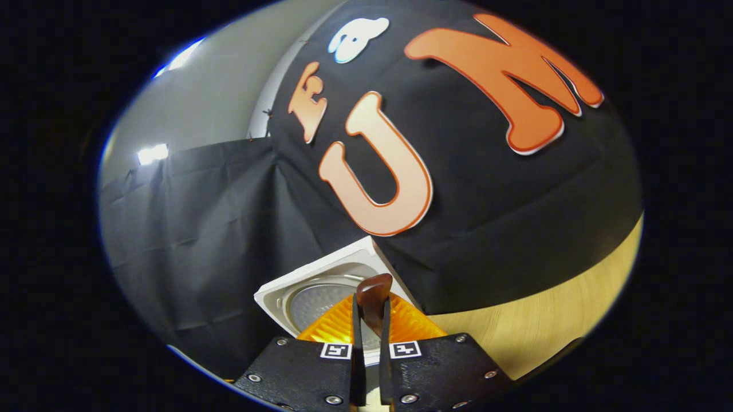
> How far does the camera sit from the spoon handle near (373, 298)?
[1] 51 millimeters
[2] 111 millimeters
[2]
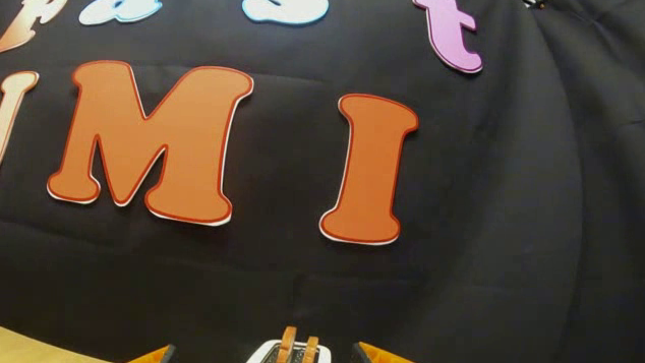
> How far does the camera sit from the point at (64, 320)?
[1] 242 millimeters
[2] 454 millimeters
[2]
